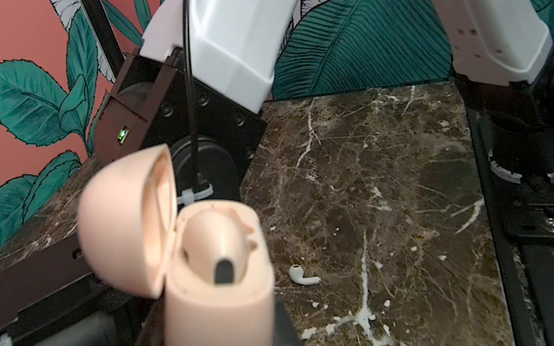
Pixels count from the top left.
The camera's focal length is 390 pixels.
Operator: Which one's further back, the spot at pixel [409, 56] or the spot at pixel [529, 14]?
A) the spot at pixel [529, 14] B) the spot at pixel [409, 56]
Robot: B
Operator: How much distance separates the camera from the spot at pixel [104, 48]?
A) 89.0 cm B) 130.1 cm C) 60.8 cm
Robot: A
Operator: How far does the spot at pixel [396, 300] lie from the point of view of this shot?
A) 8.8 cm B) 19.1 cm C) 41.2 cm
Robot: C
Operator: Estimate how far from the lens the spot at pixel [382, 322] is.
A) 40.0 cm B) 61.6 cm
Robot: A
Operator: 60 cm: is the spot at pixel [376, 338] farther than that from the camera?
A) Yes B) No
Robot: B
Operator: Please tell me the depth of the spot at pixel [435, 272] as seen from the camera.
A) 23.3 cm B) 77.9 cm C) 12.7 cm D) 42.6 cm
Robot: D
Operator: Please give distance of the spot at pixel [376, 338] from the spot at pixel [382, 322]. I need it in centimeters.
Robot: 1.6 cm
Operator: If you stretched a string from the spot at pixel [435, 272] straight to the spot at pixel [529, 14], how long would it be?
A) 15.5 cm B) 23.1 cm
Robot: B
